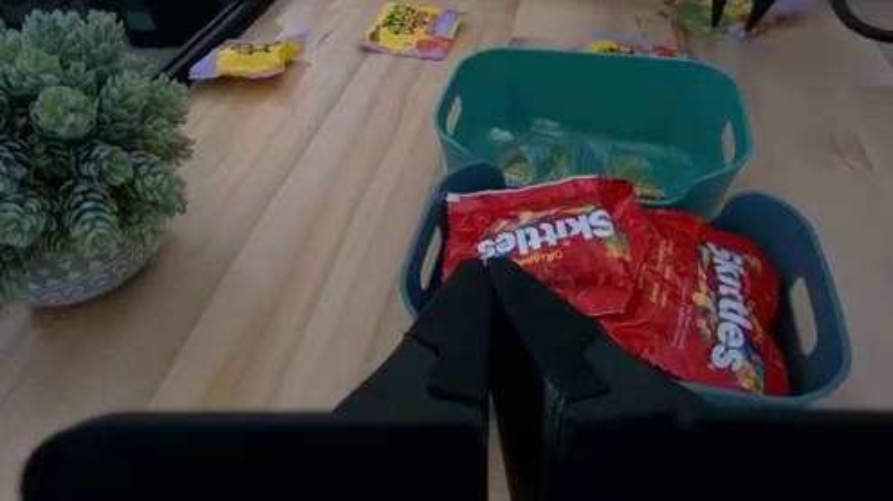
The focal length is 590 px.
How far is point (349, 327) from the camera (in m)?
0.283
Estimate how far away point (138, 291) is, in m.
0.310
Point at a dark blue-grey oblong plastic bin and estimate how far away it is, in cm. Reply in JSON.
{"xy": [756, 215], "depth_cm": 24.9}
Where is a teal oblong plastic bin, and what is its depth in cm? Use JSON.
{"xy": [657, 109], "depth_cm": 34.8}
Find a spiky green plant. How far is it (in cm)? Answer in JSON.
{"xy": [15, 154], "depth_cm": 22.8}
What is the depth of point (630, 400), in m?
0.058
